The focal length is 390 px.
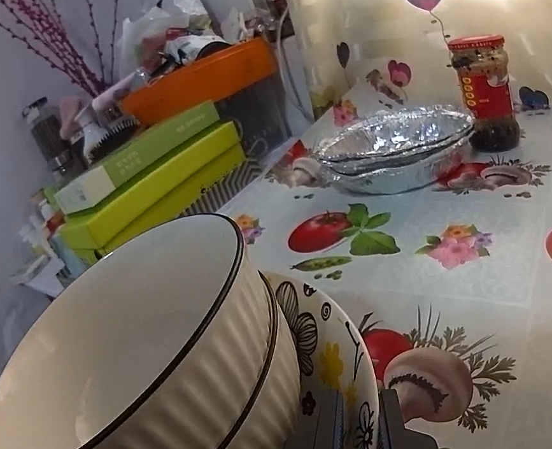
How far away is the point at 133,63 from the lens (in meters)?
0.68

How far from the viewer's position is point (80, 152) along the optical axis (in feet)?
3.06

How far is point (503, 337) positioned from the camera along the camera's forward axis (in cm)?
19.1

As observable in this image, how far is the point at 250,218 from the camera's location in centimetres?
46.9

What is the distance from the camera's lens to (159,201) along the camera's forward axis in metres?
0.51

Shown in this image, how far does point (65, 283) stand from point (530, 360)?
63.9 cm

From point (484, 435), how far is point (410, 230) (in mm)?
201

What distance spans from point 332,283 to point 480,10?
1.435ft

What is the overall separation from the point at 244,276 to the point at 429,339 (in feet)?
0.52

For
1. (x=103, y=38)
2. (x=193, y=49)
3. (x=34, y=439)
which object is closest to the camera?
(x=34, y=439)

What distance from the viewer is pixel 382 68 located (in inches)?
23.54

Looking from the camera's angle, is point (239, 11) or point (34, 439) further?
point (239, 11)

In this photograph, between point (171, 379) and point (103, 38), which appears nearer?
point (171, 379)

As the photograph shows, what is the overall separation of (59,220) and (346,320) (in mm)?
729

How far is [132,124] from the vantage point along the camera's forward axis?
70.9 cm

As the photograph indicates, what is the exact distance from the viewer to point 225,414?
0.296 feet

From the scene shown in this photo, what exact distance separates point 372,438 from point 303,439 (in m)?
0.02

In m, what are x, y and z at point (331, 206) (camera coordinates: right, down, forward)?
(0.059, -0.020, 0.423)

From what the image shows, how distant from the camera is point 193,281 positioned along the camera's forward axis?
15.9 centimetres

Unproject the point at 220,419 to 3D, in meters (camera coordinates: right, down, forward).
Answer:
(-0.015, 0.047, 0.089)

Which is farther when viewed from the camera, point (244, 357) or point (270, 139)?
point (270, 139)

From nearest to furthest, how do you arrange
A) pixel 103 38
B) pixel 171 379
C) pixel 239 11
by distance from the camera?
pixel 171 379, pixel 239 11, pixel 103 38

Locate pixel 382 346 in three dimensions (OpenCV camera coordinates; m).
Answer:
(0.065, 0.076, 0.229)
